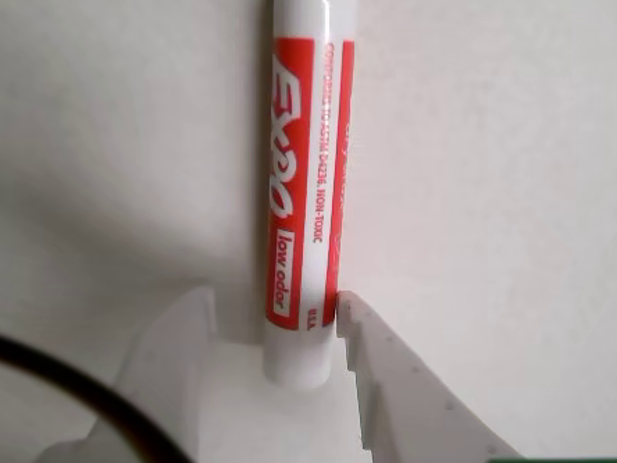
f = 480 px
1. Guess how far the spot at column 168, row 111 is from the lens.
113 millimeters
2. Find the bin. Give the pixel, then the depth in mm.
no bin in this image
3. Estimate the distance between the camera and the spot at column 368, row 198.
121 millimeters
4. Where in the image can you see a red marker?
column 307, row 177
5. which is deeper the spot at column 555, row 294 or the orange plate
not in view
